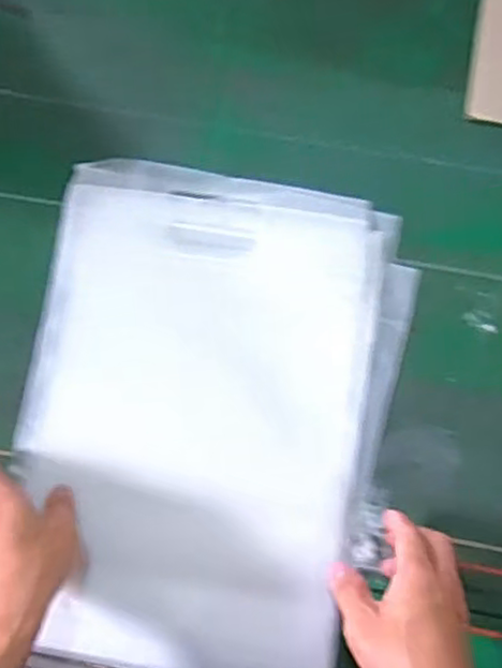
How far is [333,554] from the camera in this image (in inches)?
21.56

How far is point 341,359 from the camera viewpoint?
1.940 ft

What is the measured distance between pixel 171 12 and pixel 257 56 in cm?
9.3

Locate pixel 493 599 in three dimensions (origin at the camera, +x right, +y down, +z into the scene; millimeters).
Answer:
(185, 204, 545)

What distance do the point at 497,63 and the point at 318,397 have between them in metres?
0.33

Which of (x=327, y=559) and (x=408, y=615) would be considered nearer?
(x=408, y=615)

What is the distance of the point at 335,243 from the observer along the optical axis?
61.2 centimetres

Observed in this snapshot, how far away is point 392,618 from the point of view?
443mm

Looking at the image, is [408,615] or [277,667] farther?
[277,667]

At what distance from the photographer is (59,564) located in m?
0.47

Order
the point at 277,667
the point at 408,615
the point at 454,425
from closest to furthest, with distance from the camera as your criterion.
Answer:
the point at 408,615 < the point at 277,667 < the point at 454,425

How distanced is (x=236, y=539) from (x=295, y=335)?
0.17m

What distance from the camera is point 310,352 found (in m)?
0.59

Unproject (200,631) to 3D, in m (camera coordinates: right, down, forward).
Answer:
(-0.039, 0.228, 0.534)

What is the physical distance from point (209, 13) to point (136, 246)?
0.23 metres

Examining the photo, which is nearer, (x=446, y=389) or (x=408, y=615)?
(x=408, y=615)

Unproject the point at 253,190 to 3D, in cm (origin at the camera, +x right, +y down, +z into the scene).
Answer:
(0.1, -11.5, 62.8)

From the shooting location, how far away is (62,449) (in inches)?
22.40

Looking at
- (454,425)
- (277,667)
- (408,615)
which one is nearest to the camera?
(408,615)

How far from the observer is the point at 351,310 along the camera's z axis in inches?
23.61

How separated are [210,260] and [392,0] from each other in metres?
0.28

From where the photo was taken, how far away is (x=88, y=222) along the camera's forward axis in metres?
0.61

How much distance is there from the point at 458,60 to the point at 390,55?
6.0 cm
